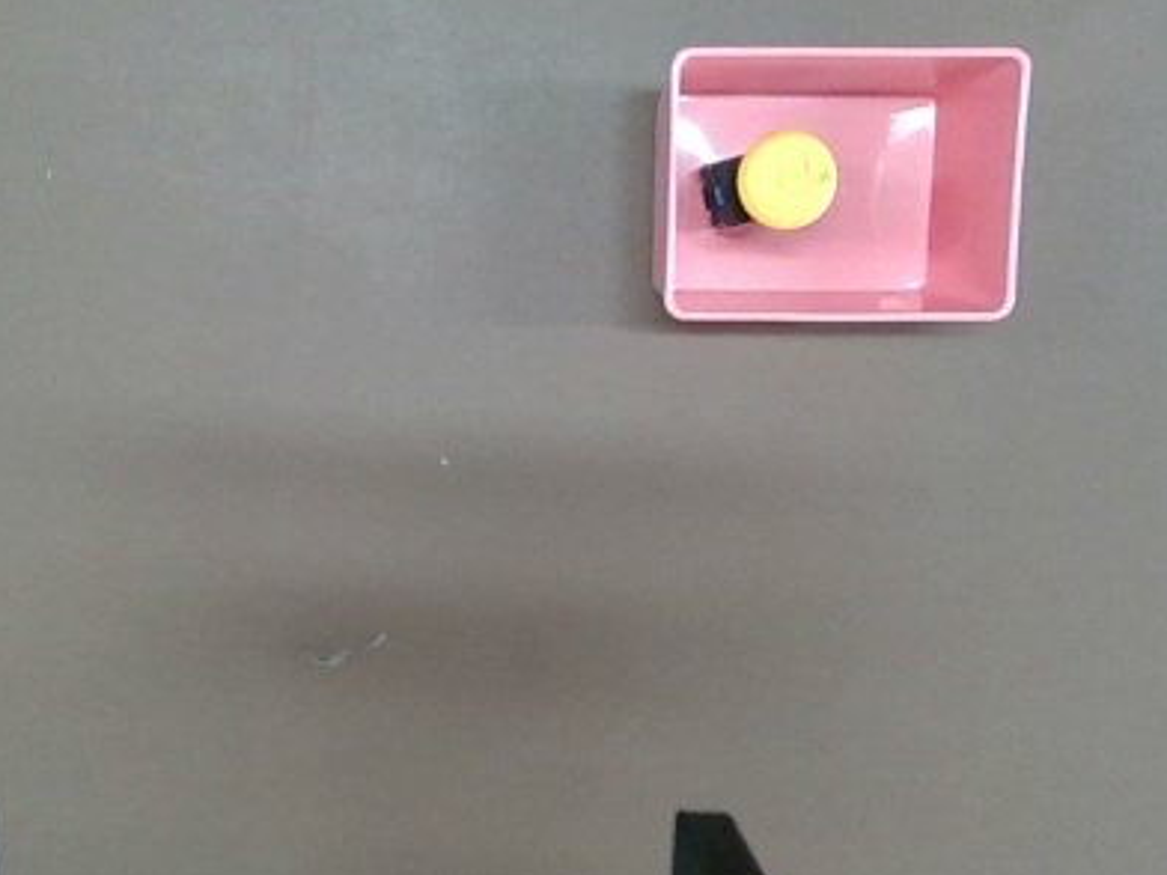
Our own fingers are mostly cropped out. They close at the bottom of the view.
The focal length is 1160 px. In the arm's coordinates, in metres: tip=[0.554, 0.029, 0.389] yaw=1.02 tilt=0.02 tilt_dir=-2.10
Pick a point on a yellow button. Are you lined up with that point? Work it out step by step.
Yellow button: at (787, 177)
Going straight down, the gripper lands at: (411, 450)
Gap right in the picture ≈ 0.151 m
Gap up in the picture ≈ 0.120 m
Picture right, in the arm's axes = (cos(yaw), sin(yaw)) = (cos(1.02), sin(1.02)) = (0.523, 0.852)
Picture up, in the arm's axes = (-sin(yaw), cos(yaw)) = (-0.852, 0.523)
Move = gap right × picture right + gap up × picture up = 0.151 × (0.523, 0.852) + 0.120 × (-0.852, 0.523) = (-0.023, 0.191) m
Target = tip + move = (0.554, 0.029) + (-0.023, 0.191) = (0.531, 0.220) m
Distance to move = √((-0.023)² + 0.191²) = 0.192 m
Lined up (within 0.02 m)? 0.192 ≥ 0.02, so no
